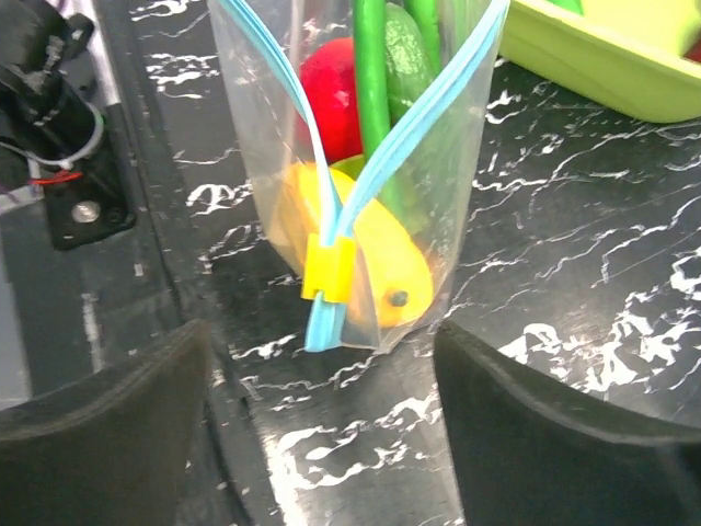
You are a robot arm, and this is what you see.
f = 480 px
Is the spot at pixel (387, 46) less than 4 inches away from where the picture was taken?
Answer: no
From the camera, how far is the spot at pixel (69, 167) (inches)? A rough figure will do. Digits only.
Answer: 15
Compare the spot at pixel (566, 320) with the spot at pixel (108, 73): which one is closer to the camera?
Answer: spot at pixel (566, 320)
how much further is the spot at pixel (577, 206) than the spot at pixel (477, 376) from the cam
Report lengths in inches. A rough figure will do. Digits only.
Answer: 10
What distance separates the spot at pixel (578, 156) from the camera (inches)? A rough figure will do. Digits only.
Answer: 15
